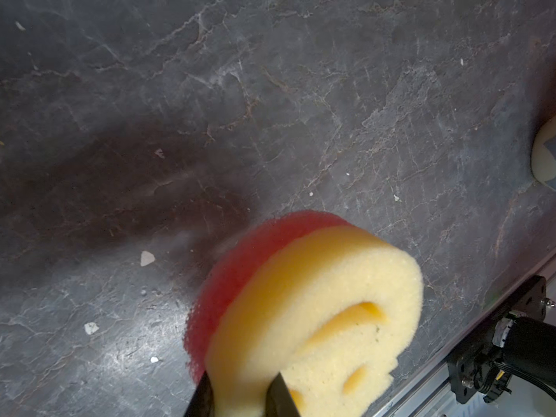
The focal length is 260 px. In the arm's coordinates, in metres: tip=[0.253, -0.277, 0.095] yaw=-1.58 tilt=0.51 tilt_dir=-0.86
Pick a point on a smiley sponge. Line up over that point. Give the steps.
Smiley sponge: pixel (315, 308)
Going straight down, the gripper lands at: (239, 383)
Gap right in the picture ~ 0.018 m
Gap up in the picture ~ 0.030 m
Picture right, in the arm's axes = (cos(yaw), sin(yaw)) = (cos(-1.58), sin(-1.58)) = (-0.009, -1.000)
Picture up, in the arm's axes = (-sin(yaw), cos(yaw)) = (1.000, -0.009)
Move = gap right * picture right + gap up * picture up = 0.018 * (-0.009, -1.000) + 0.030 * (1.000, -0.009) = (0.030, -0.018) m
Target = tip + move = (0.253, -0.277) + (0.030, -0.018) = (0.283, -0.295) m
Distance to move = sqrt(0.030**2 + (-0.018)**2) = 0.035 m
Already lined up (within 0.02 m)? 0.035 >= 0.02, so no
